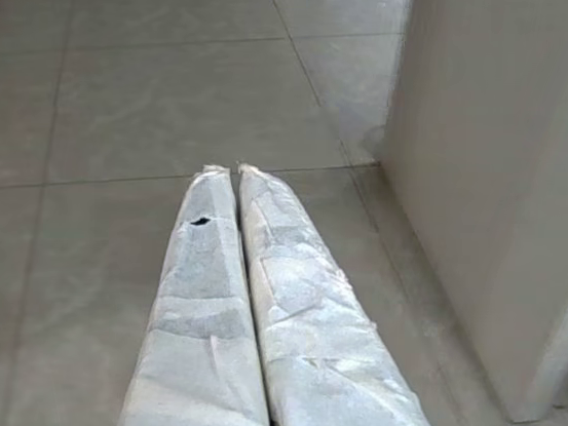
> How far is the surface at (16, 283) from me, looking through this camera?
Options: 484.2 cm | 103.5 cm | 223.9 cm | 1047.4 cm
103.5 cm
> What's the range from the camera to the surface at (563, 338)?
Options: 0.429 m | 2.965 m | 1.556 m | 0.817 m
0.817 m
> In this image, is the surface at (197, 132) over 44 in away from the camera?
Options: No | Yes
Yes
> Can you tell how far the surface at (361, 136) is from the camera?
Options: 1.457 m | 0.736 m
1.457 m
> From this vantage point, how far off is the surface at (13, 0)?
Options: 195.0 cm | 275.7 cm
195.0 cm
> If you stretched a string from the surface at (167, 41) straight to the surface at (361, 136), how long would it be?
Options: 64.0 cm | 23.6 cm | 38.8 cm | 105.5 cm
64.0 cm
